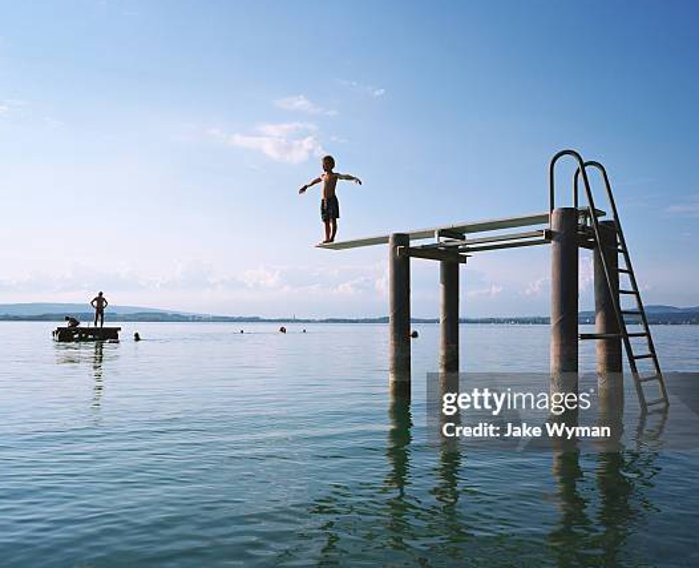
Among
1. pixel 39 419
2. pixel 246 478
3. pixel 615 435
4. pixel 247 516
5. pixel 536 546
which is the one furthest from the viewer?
pixel 39 419

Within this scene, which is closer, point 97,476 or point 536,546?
point 536,546

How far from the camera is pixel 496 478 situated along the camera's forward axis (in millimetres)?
10585

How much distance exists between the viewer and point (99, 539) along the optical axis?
7648 mm

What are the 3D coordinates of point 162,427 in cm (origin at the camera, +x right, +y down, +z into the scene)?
(-494, 381, 1655)

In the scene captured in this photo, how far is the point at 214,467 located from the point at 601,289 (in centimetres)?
960

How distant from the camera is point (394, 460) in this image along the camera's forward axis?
12154 millimetres

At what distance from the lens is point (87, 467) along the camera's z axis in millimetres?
11629

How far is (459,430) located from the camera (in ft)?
51.5

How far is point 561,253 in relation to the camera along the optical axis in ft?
40.3

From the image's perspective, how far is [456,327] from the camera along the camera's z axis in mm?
18730

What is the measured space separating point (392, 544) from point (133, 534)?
3.27 m

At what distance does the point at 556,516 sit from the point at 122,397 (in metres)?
18.3

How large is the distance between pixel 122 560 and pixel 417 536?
346cm

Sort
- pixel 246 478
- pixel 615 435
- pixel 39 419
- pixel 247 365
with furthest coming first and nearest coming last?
pixel 247 365 → pixel 39 419 → pixel 615 435 → pixel 246 478

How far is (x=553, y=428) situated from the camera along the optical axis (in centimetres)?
1383

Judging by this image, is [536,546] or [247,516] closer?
[536,546]

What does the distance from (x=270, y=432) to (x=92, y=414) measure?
21.1 feet

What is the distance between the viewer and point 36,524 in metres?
8.25

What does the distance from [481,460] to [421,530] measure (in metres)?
4.37

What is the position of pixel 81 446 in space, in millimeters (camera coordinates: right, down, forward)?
(-5934, 3600, 13851)

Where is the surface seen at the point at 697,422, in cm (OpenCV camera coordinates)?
(921, 367, 1646)

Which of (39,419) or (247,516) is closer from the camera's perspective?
(247,516)
